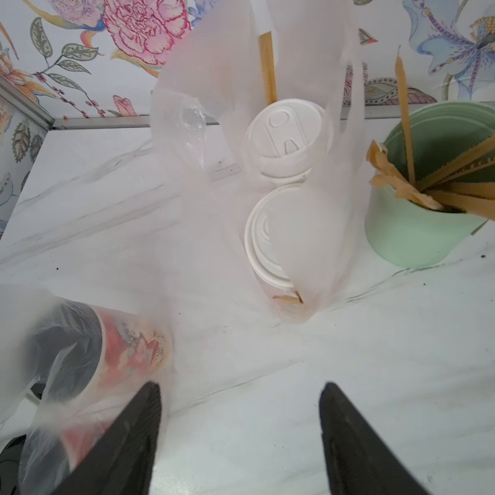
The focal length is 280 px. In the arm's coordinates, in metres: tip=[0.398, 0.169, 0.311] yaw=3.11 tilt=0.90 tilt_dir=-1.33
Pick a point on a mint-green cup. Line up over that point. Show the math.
Mint-green cup: pixel (413, 234)
Spot straight below the gripper: (311, 375)
Error right in the image ≈ 0.114 m
Error up in the image ≈ 0.121 m
Image right, in the arm's axes = (cos(yaw), sin(yaw)) = (cos(3.11), sin(3.11)) = (-1.000, 0.032)
Image up, in the arm's axes = (-sin(yaw), cos(yaw)) = (-0.032, -1.000)
Move = error right · image right + error up · image up = 0.114 · (-1.000, 0.032) + 0.121 · (-0.032, -1.000) = (-0.118, -0.117) m
Goal = tip + move = (0.398, 0.169) + (-0.118, -0.117) = (0.280, 0.052) m
Length of the move = √((-0.118)² + (-0.117)²) = 0.166 m
Lined up before the move (within 0.02 m)? 0.166 ≥ 0.02, so no
